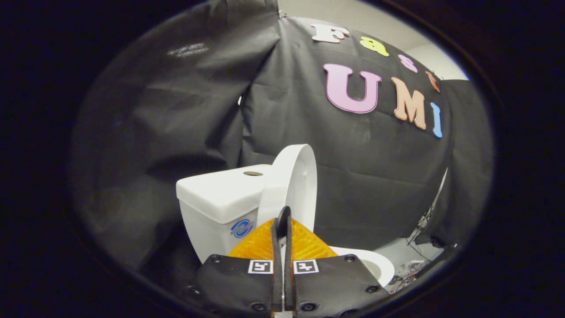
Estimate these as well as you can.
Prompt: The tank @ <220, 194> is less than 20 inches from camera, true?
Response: Yep

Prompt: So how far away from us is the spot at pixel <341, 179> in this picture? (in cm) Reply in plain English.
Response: From the viewpoint of this photo, the spot at pixel <341, 179> is 64.2 centimetres away.

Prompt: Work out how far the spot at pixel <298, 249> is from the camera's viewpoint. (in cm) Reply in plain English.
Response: The spot at pixel <298, 249> is at a depth of 8.5 centimetres.

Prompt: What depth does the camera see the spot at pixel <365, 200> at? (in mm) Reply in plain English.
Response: The spot at pixel <365, 200> has a depth from the camera of 644 millimetres.

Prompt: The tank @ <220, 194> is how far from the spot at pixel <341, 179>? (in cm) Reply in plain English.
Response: Going straight from the spot at pixel <341, 179> to the tank @ <220, 194> covers 58.0 centimetres.

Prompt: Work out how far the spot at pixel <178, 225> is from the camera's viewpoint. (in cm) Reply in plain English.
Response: The estimated depth of the spot at pixel <178, 225> from the camera is 26.4 centimetres.

